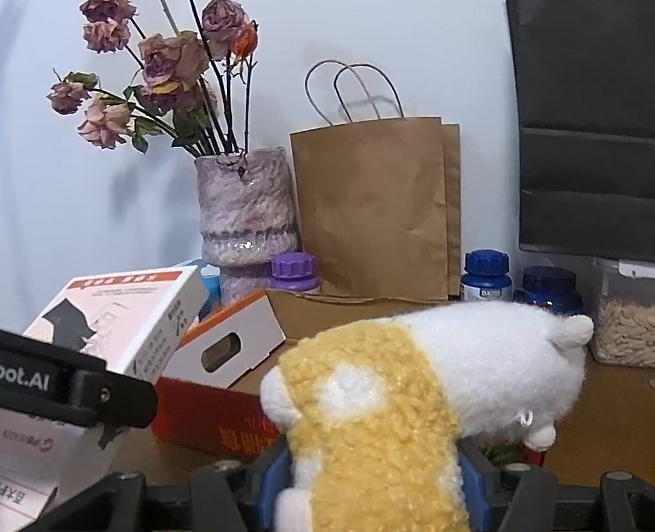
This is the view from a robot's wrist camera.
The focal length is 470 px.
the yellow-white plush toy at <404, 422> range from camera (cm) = 11
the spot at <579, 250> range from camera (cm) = 41
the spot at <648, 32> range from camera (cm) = 34
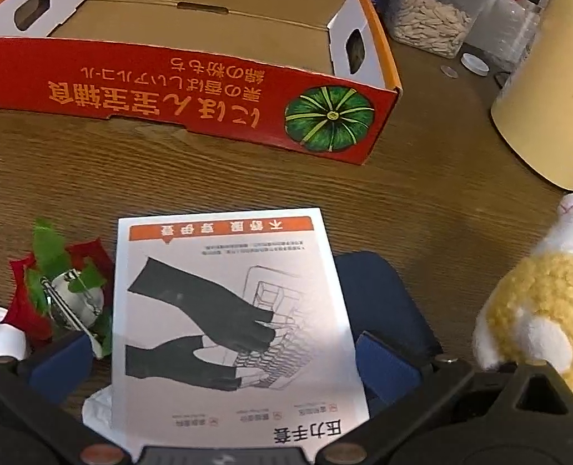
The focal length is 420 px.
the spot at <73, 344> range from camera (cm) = 11
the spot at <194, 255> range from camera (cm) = 17
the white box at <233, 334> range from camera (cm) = 16
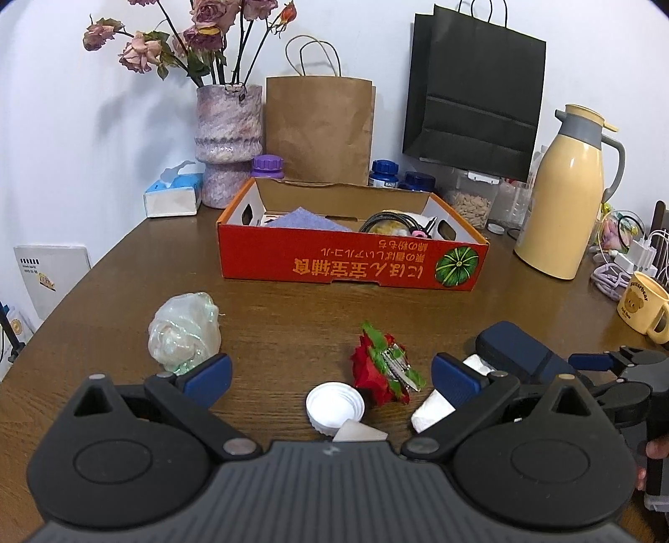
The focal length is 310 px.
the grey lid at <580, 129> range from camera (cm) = 35
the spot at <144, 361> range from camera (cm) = 24
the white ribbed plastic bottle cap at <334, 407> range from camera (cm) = 21
